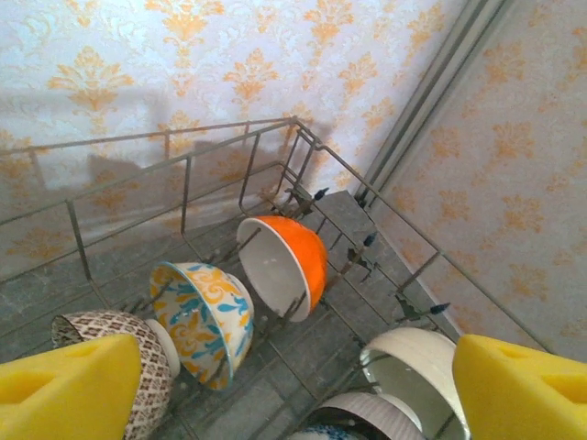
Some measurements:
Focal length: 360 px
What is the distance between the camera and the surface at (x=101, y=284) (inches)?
~15.9 inches
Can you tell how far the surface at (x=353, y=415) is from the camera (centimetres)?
~27.3 centimetres
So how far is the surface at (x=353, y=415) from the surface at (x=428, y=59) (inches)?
~17.1 inches
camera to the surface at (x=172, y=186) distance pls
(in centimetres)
~41.4 centimetres
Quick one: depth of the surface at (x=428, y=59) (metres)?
~0.473 metres
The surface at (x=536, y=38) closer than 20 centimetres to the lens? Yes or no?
No
